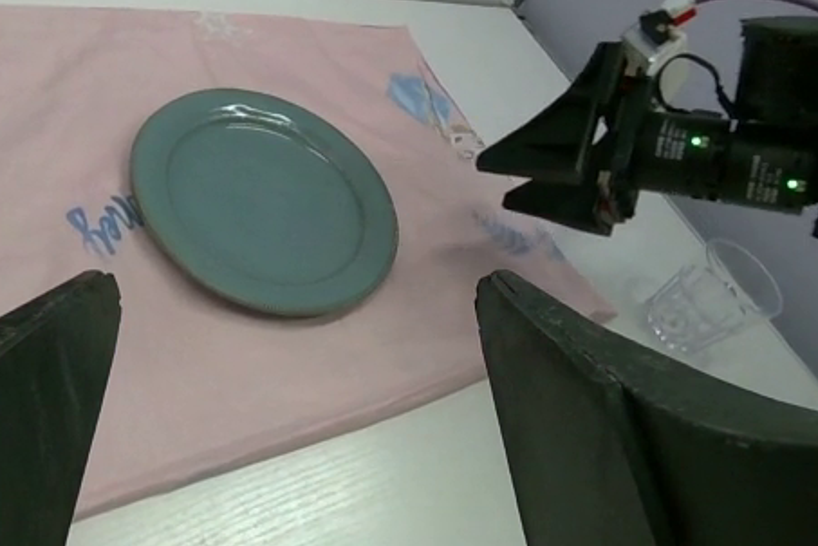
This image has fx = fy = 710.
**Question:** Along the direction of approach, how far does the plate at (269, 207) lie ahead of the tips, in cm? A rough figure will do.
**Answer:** Approx. 26 centimetres.

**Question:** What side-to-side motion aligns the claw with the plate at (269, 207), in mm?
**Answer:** Left 36 millimetres.

